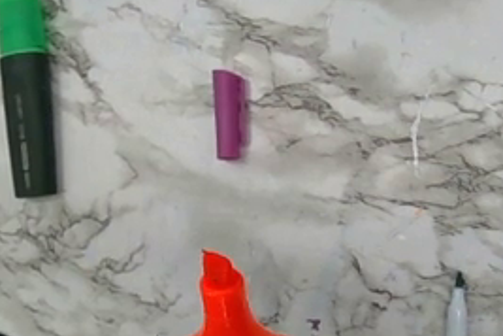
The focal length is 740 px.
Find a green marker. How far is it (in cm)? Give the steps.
Location: (19, 6)
Edge pixels: (2, 94), (49, 90)
Size in the image = sqrt((49 - 2)^2 + (94 - 90)^2) = 47 px
True size: about 2.5 cm
Distance from the camera = focal length * true size / size in the image = 740 * 2.5 / 47 = 39.4 cm
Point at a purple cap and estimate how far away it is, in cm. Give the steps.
Location: (228, 84)
Edge pixels: (230, 72), (230, 159)
Size in the image = 159 - 72 = 87 px
True size: about 4.0 cm
Distance from the camera = focal length * true size / size in the image = 740 * 4.0 / 87 = 34.0 cm
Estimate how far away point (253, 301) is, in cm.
35.3
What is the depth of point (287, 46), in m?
0.343
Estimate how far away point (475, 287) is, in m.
0.317
